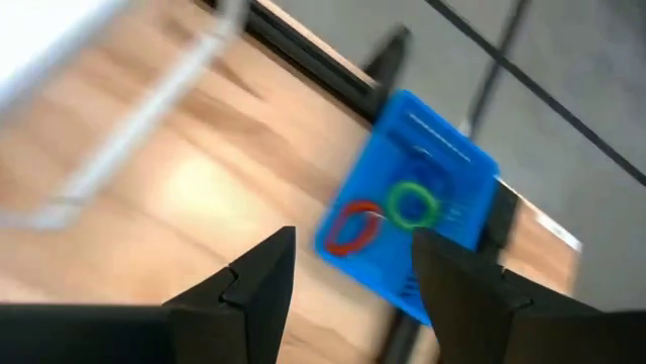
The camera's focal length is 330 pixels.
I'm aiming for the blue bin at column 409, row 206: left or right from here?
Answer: Right for the blue bin at column 409, row 206.
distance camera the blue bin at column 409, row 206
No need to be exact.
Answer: Looks like 12 inches.
